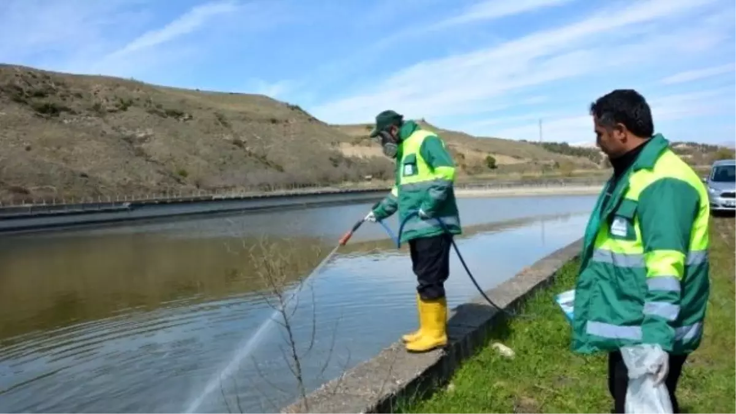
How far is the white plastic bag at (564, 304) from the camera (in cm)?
354.7
